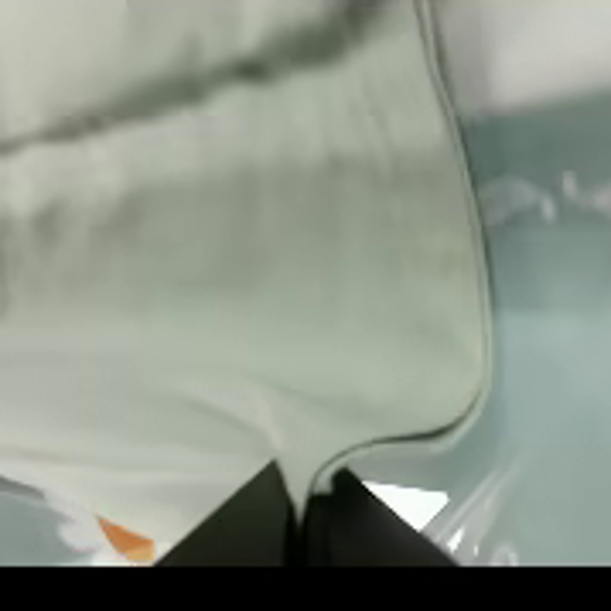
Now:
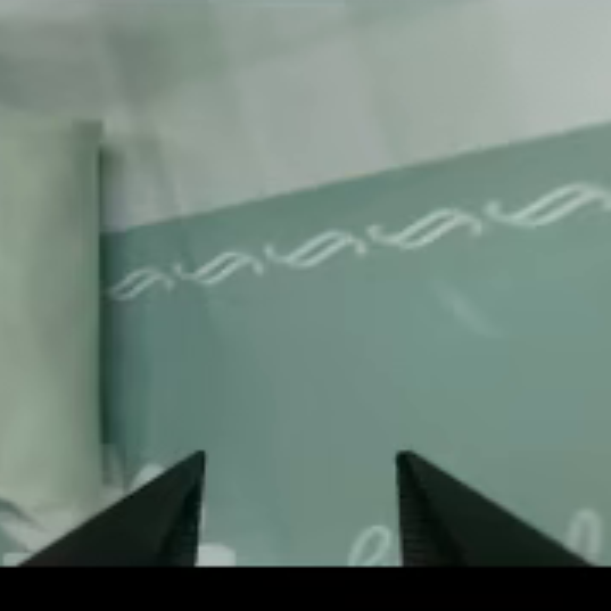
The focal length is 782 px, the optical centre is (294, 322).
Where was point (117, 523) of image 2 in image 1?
on the gripper
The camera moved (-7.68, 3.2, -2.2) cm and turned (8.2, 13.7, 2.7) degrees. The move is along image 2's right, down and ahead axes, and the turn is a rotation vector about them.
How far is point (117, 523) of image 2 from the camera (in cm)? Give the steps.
Match in image 1: it moves with the camera, so can't triangulate
Estimated depth ≈ 14.6 cm
